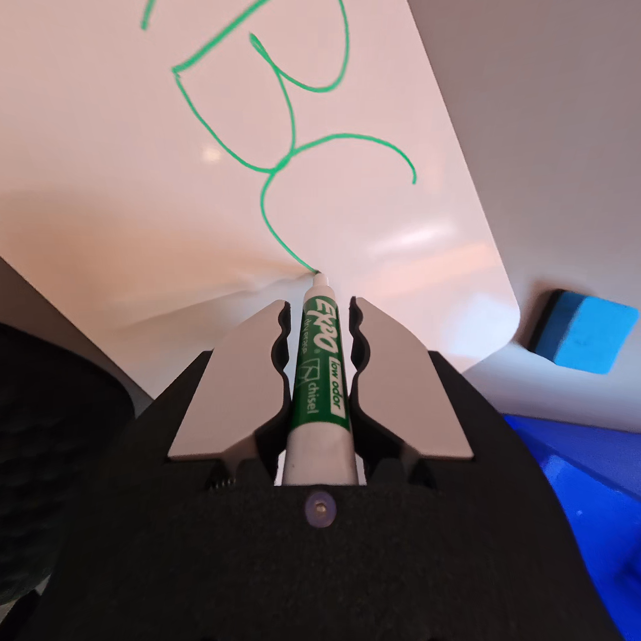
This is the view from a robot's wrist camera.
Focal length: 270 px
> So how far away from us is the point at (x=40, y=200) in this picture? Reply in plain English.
From the lens, the point at (x=40, y=200) is about 0.128 m away.
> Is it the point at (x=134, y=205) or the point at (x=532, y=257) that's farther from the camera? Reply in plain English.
Of the point at (x=134, y=205) and the point at (x=532, y=257), the one farther from the camera is the point at (x=532, y=257).
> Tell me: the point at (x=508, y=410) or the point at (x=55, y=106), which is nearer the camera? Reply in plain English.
Of the two, the point at (x=508, y=410) and the point at (x=55, y=106), the one nearest the camera is the point at (x=55, y=106).
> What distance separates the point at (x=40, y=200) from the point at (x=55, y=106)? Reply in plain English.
The vector from the point at (x=40, y=200) to the point at (x=55, y=106) has a length of 0.042 m.
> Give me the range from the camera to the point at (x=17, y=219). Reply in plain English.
The point at (x=17, y=219) has a depth from the camera of 0.128 m.
